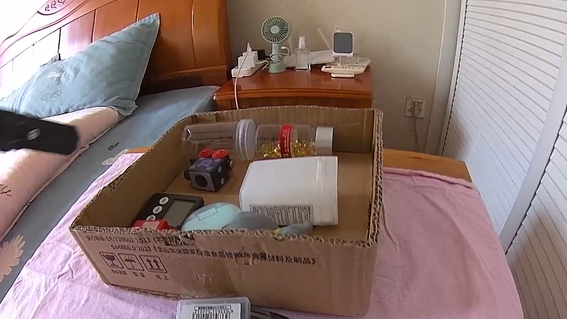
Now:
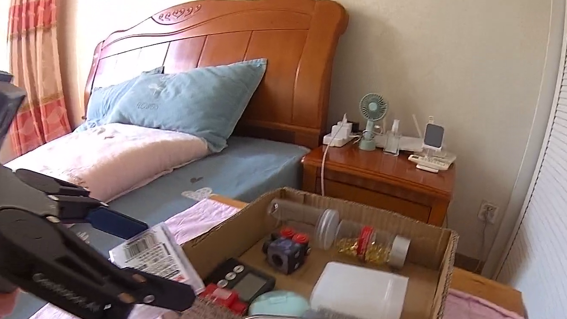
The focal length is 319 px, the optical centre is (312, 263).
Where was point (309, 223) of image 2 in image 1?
[226, 137]
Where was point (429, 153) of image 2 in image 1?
[342, 60]
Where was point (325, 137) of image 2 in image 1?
[233, 71]
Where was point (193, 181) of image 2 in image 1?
[110, 149]
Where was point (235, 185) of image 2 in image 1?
[151, 138]
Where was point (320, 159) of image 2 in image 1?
[231, 91]
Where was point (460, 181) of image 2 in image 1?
[379, 83]
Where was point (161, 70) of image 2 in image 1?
[57, 58]
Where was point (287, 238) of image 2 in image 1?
[207, 157]
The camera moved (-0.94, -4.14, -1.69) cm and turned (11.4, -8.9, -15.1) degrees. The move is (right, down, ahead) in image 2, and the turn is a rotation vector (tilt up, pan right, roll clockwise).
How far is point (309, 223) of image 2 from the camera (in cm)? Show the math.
Match in image 1: (226, 137)
Lens distortion: too large to triangulate
Depth by eye ≈ 41.4 cm
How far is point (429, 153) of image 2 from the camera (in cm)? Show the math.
Match in image 1: (342, 60)
Lens distortion: too large to triangulate
Depth by eye ≈ 99.1 cm
